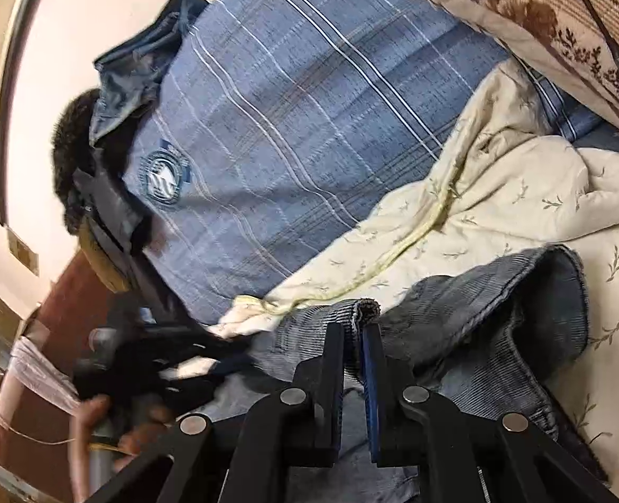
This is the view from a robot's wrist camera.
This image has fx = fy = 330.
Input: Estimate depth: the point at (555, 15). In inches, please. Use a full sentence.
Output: The point at (555, 15) is at a depth of 4.2 inches.
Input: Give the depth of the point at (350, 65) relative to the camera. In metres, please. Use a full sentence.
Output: From where the picture was taken, the point at (350, 65) is about 0.354 metres away.
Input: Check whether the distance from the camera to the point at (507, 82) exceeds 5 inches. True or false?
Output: true
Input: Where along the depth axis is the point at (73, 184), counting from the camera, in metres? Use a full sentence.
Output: Along the camera's viewing axis, the point at (73, 184) is 0.748 metres out.
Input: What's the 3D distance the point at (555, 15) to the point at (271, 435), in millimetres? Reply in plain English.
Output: Straight-line distance, the point at (555, 15) to the point at (271, 435): 232 millimetres.
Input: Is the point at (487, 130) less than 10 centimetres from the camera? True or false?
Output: false
